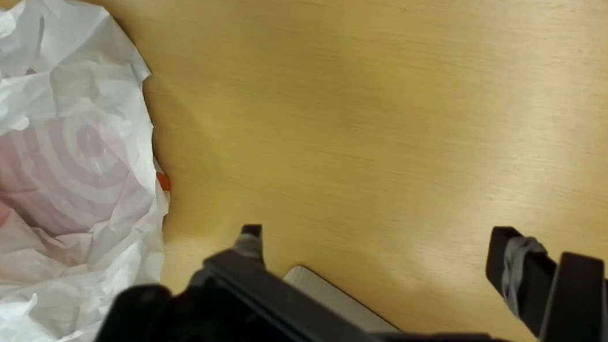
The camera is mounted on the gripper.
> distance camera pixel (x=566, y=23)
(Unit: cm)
Looks like 39.2 cm.
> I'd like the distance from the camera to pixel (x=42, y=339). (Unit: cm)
The depth is 40.8 cm.
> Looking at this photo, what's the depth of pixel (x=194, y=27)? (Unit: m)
It's roughly 0.473 m from the lens.
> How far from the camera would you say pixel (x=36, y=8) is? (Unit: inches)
Somewhere near 17.6 in.
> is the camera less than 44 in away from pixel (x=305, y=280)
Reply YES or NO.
YES
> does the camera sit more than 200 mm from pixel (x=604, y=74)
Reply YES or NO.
YES
